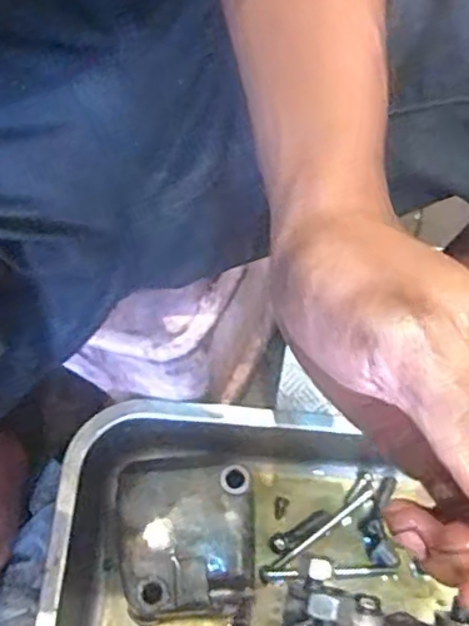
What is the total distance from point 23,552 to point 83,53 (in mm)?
390

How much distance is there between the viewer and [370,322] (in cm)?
19.3

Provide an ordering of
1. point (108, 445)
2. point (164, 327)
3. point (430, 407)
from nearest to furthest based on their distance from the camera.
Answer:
point (430, 407)
point (164, 327)
point (108, 445)

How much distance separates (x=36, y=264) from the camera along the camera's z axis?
0.366 m

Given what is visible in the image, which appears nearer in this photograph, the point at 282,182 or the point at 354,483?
the point at 282,182

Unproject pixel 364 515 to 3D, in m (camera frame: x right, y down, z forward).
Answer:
(0.105, 0.162, 0.568)

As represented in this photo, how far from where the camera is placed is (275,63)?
0.279 m

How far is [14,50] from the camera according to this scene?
28.2cm

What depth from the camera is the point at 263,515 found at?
571mm

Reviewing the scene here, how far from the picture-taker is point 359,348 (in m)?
0.194

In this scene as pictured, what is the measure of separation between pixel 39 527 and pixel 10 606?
0.062 m

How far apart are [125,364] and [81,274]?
123 mm

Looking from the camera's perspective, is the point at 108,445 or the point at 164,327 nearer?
the point at 164,327

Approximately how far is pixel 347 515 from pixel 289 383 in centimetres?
11.9

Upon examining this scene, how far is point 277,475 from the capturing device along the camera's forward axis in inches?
22.73

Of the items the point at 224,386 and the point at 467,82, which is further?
the point at 224,386

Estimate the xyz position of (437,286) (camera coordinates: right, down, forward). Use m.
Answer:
(0.055, -0.007, 0.198)

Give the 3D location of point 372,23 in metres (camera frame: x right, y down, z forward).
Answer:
(0.049, -0.103, 0.271)

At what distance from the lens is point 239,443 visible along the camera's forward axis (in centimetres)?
57.4

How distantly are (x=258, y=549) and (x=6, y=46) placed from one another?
409 millimetres

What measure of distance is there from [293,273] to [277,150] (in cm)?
6.6

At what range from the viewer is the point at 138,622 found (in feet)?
1.720

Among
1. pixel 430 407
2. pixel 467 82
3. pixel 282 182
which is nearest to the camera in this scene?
pixel 430 407
